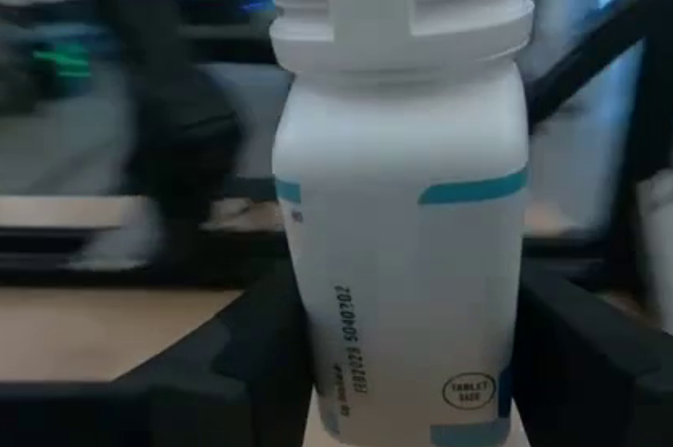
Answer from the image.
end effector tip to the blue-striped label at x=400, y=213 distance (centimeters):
4.3
